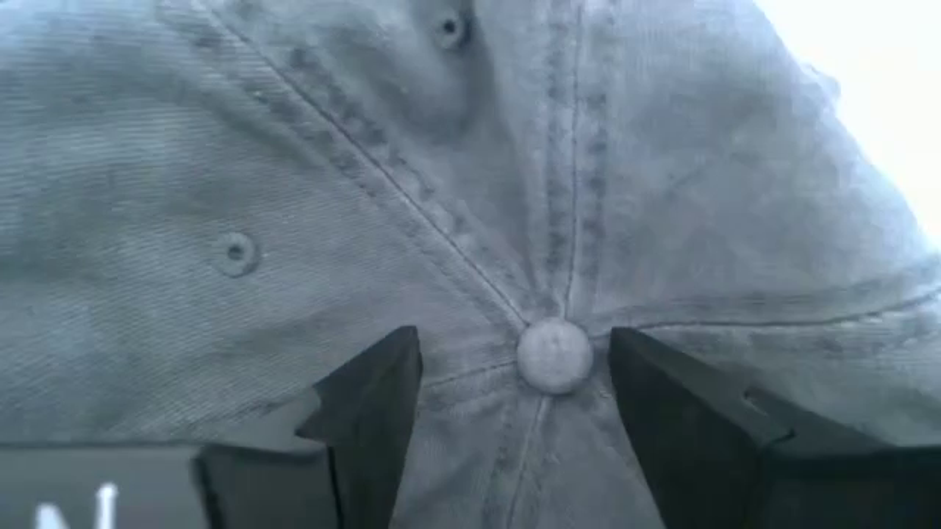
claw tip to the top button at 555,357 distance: 0.8 centimetres
